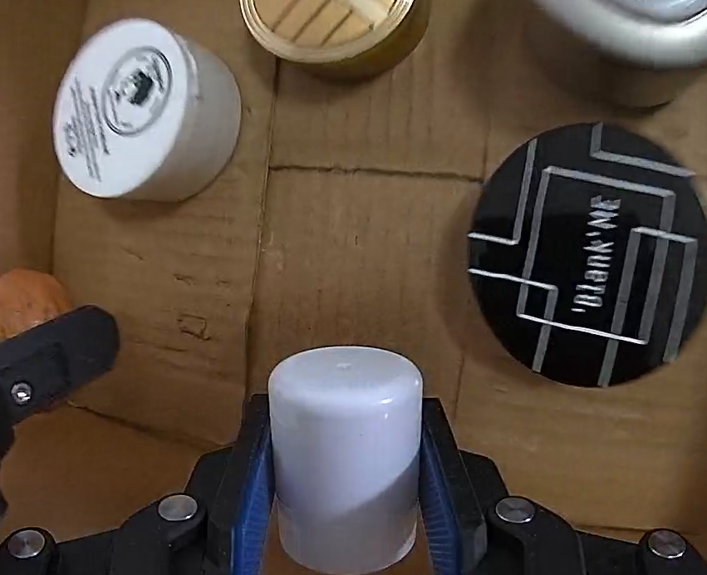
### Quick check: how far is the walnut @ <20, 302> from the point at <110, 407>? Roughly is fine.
approx 11 centimeters

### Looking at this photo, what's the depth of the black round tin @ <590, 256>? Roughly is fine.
12 centimeters.

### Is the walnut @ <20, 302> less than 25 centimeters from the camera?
Yes

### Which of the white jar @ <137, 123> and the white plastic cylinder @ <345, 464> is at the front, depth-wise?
The white plastic cylinder.

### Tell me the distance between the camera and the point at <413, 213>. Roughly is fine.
About 17 centimeters from the camera.

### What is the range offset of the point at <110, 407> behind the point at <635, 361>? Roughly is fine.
Something like 9 centimeters.

